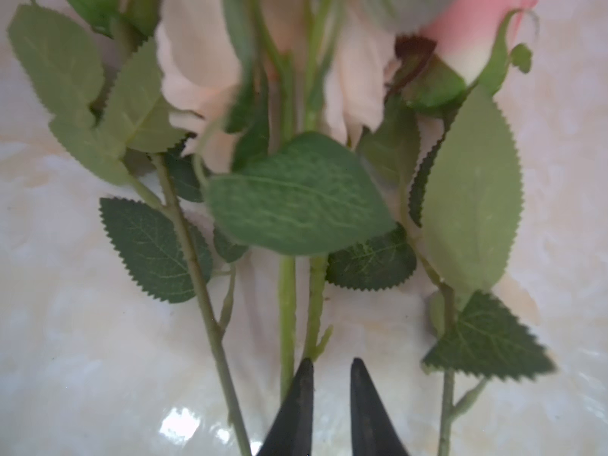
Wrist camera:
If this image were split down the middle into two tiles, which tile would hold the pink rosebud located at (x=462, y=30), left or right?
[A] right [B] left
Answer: A
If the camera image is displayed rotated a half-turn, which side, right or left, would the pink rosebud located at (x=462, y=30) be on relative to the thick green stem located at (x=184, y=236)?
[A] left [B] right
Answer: A
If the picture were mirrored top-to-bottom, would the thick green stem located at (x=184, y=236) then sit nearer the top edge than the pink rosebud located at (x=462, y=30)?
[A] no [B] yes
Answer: B
